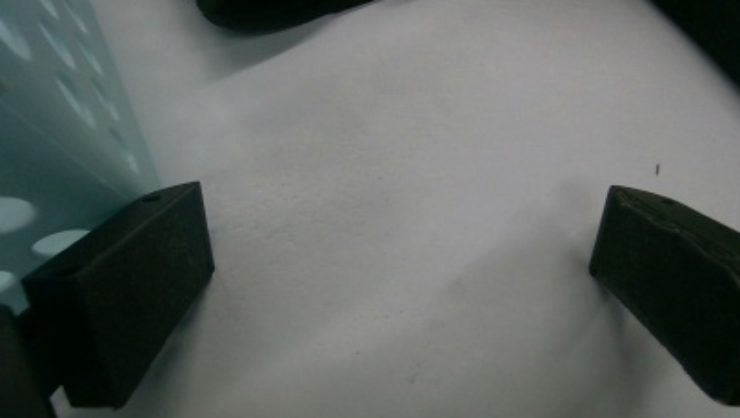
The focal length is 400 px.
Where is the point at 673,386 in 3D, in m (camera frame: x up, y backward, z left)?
(-0.040, -0.086, -0.068)

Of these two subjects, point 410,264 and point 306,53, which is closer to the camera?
point 410,264

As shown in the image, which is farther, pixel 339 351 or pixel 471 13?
pixel 471 13

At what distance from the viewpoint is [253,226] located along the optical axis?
101 mm

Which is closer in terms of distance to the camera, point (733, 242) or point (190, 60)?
point (733, 242)

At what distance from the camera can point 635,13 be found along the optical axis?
0.441ft

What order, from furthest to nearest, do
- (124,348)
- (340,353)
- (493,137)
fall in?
(493,137)
(340,353)
(124,348)

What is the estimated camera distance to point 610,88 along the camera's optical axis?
12.1 centimetres

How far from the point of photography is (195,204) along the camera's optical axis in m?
0.080

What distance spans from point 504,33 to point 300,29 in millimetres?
67

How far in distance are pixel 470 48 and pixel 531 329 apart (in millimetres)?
88

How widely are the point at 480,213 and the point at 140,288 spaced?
0.253ft

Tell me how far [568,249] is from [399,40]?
8.1 centimetres

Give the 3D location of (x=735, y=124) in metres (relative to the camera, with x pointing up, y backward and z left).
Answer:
(0.025, -0.116, -0.110)

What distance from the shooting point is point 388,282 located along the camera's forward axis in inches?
3.75

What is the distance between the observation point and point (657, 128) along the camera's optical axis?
0.115 meters

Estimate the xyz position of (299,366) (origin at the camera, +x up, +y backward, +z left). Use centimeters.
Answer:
(-3.5, -8.8, 1.6)

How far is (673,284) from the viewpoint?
0.216ft

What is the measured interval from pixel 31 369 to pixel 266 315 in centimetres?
4.7

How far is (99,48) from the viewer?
10.1 centimetres

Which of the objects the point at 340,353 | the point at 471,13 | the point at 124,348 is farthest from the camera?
the point at 471,13

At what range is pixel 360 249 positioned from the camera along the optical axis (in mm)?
98

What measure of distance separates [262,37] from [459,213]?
0.276 ft
